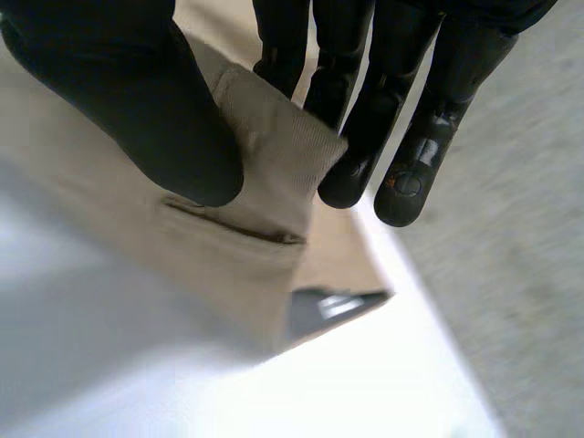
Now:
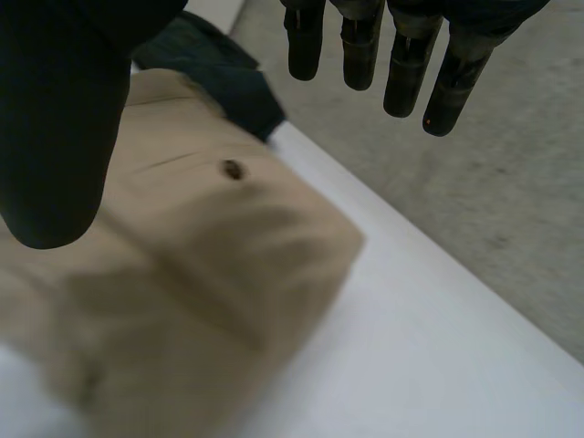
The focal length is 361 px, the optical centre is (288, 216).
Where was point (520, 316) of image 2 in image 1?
[419, 287]
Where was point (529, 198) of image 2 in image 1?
[471, 184]
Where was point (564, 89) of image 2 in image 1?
[544, 88]
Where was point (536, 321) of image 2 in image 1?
[431, 296]
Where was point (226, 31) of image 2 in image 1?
out of view
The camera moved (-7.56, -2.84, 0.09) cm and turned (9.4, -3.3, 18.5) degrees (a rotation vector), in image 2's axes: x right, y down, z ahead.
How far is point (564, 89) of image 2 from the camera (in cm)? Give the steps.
In image 1: (544, 88)
Lens distortion: small
Corrected for the turn = (544, 88) rotated by (-9.4, 3.3, -18.5) degrees = (515, 72)
Parallax in x = 515 - 564 = -49 px
Pixels from centre = 515 - 288 = 227 px
Depth = (focal length * move right - pixels from centre * move ahead) / parallax = (361 * (-7.56) - 227 * 0.09) / (-49) = (-2729.16 - 20.43) / (-49) = -2749.59 / (-49) = 56.1 cm
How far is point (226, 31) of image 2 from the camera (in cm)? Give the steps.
In image 1: out of view, so can't triangulate
Depth ~ 89.9 cm
